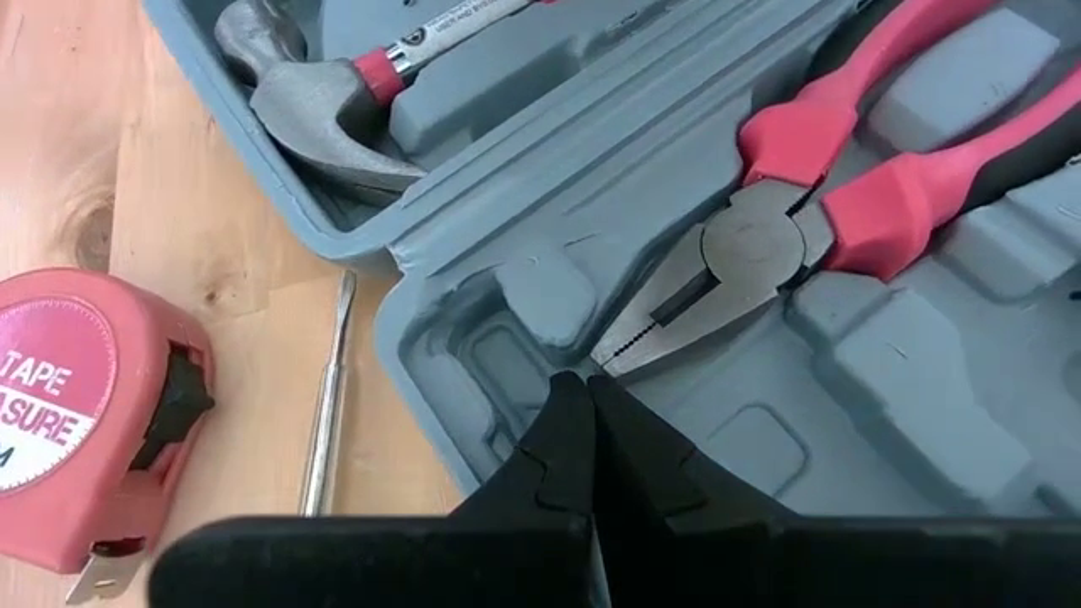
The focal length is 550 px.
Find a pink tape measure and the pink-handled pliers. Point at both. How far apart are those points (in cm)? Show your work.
Pink tape measure: at (107, 370), depth ≈ 11.3 cm
Pink-handled pliers: at (789, 230), depth ≈ 10.5 cm
Gap across the image ≈ 14.2 cm
Depth gap = 11.3 - 10.5 = 0.8 cm
Distance = √(gap across the image² + depth gap²) = √(14.2² + 0.8²) = 14.2 cm
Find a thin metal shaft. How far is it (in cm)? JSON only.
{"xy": [316, 499], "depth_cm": 11.9}
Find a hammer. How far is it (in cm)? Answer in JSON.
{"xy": [321, 100], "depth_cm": 12.6}
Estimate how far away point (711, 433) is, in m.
0.105
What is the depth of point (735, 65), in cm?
11.7
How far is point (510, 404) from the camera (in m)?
0.108
